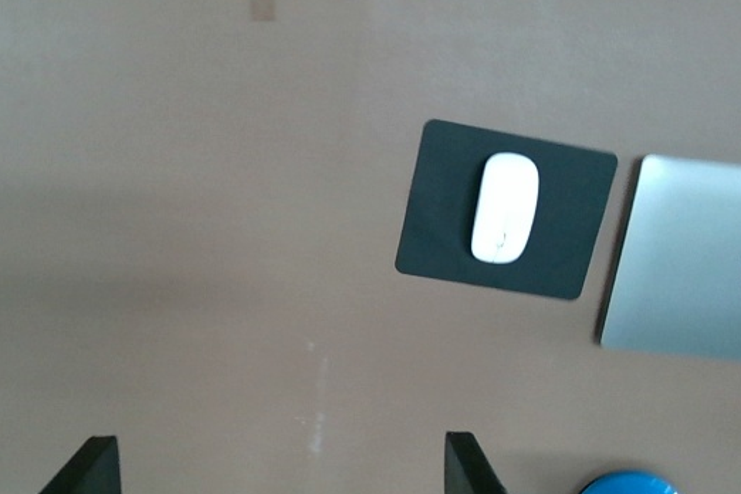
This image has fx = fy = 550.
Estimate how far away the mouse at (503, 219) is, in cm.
56.0
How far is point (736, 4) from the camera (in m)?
0.537
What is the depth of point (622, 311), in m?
0.595
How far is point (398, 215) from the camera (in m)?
0.571
